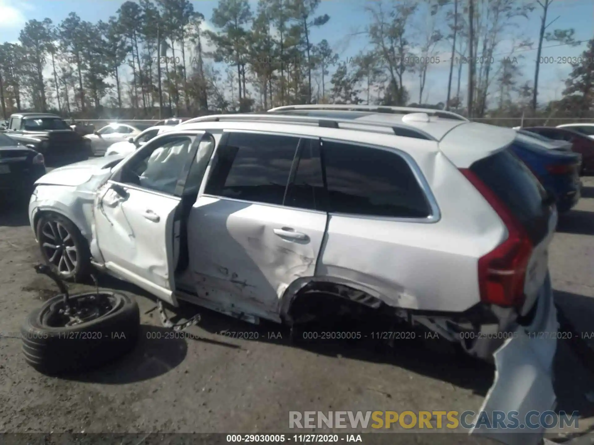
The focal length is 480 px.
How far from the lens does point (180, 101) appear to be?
1645 inches

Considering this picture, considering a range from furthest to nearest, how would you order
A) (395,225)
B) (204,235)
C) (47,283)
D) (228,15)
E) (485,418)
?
(228,15), (47,283), (204,235), (395,225), (485,418)

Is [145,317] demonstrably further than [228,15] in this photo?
No

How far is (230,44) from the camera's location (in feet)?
118

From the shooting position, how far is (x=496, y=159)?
314 centimetres

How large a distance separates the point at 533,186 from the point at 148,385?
3010 mm

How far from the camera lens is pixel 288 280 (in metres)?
3.43

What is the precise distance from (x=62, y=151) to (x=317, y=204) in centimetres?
1483

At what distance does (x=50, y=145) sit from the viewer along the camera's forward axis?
1544 centimetres

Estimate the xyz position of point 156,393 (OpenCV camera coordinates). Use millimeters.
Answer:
(-943, 1152, 3248)

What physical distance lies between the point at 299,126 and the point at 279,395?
6.29ft

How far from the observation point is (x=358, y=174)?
10.8 ft

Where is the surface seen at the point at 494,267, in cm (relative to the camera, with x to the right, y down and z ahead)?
(112, 25, 273)

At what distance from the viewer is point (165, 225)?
3646mm

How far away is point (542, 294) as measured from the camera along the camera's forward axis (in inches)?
132

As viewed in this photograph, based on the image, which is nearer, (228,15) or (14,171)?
(14,171)

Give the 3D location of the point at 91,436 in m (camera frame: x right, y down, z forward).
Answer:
(-1.21, 1.26, 2.85)

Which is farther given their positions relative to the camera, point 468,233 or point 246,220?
point 246,220

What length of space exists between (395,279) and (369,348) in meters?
0.93

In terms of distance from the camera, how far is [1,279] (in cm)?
533

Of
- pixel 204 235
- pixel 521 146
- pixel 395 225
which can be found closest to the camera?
pixel 395 225

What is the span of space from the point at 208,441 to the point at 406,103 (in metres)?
30.1

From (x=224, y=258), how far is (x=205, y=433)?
1.28m
